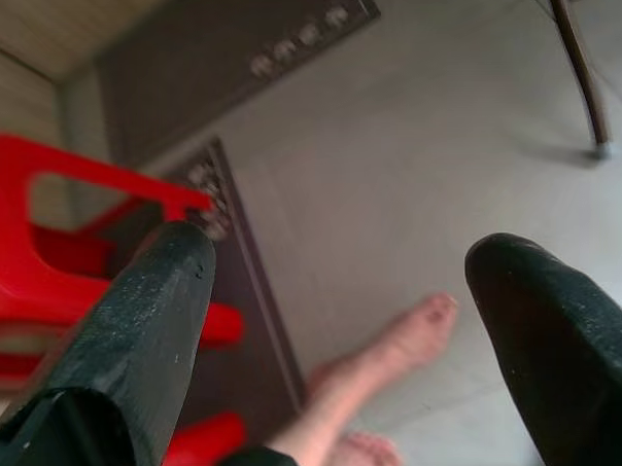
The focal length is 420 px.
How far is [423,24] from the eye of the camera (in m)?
0.840

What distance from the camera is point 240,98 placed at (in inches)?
35.77

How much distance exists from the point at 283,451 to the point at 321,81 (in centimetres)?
71.2

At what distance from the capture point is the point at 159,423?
6.8 centimetres

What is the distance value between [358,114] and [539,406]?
813mm

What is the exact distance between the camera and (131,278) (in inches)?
2.84

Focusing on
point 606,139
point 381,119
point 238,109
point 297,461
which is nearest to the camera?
point 297,461

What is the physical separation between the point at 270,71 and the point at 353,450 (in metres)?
0.734

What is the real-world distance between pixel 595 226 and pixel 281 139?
597 millimetres

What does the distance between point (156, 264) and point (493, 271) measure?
0.069 m

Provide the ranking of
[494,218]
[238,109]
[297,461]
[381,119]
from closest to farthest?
[297,461] → [494,218] → [381,119] → [238,109]

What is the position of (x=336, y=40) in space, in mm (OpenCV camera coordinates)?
(52, -394, 850)

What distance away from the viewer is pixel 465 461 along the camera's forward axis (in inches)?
23.60

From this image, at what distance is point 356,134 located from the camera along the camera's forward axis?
0.830 metres

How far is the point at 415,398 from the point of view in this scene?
0.650m

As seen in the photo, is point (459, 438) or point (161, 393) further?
point (459, 438)

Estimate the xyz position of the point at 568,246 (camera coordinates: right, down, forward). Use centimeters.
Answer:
(38.8, 2.0, 61.7)

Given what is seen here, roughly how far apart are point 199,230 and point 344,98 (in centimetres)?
82.0

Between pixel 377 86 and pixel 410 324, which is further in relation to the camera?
pixel 377 86

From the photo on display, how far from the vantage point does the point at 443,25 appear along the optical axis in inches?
32.53

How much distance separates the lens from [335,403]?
0.529 metres

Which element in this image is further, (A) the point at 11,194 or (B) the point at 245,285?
(B) the point at 245,285

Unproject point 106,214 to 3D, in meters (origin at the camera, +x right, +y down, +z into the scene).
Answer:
(-0.425, -0.038, 0.874)
